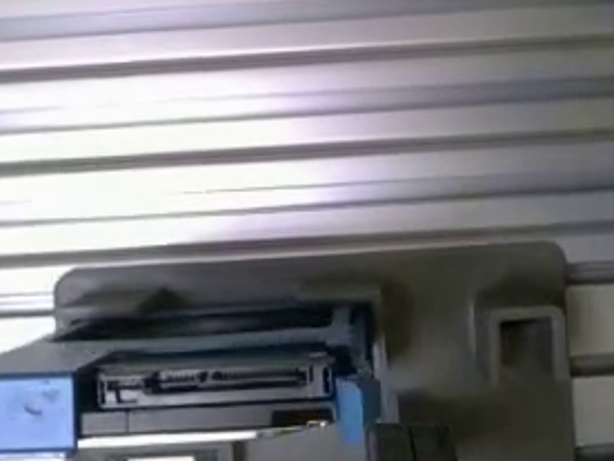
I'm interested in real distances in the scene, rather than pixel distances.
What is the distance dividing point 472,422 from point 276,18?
0.626ft

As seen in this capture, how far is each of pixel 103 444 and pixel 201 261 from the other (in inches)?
6.21

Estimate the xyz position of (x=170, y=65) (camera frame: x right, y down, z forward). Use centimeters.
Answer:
(-5.8, -7.1, 37.5)

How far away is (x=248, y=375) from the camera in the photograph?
22.8cm

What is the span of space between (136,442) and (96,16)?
8.38 inches

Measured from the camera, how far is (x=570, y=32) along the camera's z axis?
0.363 metres

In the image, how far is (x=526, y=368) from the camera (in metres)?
0.351

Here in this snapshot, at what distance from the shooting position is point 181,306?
37.3 centimetres

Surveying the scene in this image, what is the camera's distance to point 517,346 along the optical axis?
1.144 feet

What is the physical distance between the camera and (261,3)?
1.214ft

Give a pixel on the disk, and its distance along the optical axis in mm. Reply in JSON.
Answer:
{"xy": [203, 386], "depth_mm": 227}

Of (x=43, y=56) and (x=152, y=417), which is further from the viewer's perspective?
(x=43, y=56)

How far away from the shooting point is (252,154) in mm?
375

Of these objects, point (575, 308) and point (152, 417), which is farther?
point (575, 308)

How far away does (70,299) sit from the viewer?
14.89 inches

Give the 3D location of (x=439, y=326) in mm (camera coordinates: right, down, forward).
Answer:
(57, 40, 374)

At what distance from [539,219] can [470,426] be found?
9.3cm
